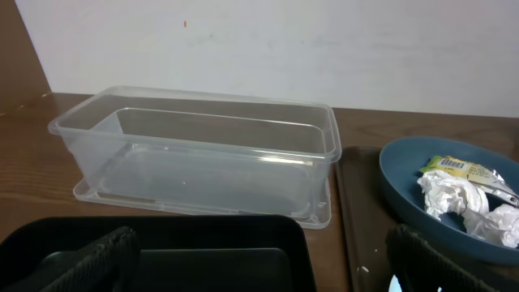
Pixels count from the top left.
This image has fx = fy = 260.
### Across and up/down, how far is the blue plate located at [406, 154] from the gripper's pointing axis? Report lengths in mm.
Right: 212 mm / down: 107 mm

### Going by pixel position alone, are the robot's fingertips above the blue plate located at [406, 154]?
No

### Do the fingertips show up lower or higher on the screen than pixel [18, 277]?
Higher

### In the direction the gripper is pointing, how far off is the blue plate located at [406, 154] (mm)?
~269 mm

